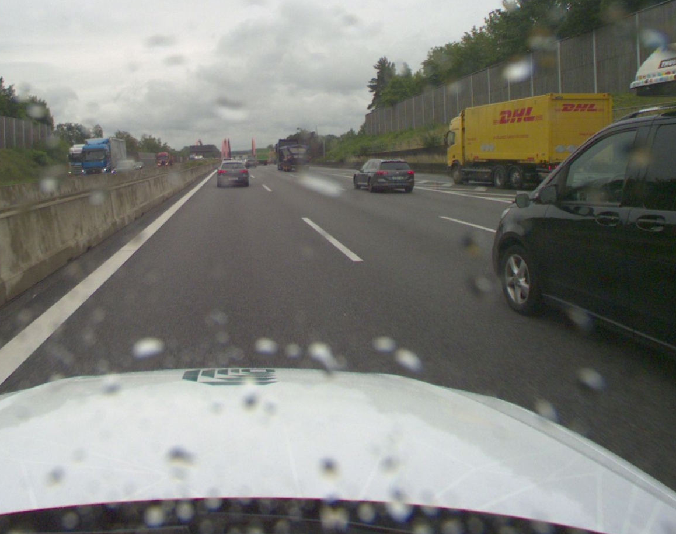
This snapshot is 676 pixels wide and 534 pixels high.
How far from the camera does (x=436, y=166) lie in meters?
50.6

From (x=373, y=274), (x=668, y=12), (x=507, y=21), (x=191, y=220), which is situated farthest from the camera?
(x=507, y=21)

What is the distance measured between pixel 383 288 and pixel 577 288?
2265mm

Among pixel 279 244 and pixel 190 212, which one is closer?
pixel 279 244

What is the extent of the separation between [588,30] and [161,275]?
41.3 m

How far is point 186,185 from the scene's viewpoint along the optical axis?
29095 mm

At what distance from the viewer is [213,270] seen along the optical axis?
24.7 ft

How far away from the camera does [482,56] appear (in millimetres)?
62494

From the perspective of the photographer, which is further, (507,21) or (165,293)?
(507,21)

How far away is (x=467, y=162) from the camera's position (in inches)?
1233

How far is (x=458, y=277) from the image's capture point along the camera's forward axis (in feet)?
24.8

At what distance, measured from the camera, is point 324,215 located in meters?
14.8

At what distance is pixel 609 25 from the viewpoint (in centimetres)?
3842

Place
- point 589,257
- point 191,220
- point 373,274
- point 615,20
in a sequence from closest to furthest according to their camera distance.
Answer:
point 589,257
point 373,274
point 191,220
point 615,20

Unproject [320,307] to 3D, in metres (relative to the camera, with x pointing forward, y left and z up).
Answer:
(5.86, 0.22, -0.38)

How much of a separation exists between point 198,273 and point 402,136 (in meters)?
70.0

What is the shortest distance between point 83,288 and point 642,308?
529 centimetres

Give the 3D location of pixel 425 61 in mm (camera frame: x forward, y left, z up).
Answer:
(73715, -10981, 26197)

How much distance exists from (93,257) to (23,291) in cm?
226

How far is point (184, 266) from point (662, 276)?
552 cm

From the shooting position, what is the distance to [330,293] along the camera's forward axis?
21.3 ft

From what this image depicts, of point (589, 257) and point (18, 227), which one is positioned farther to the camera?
point (18, 227)

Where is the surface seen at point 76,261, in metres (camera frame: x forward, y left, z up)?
(7.77, 3.78, 0.03)
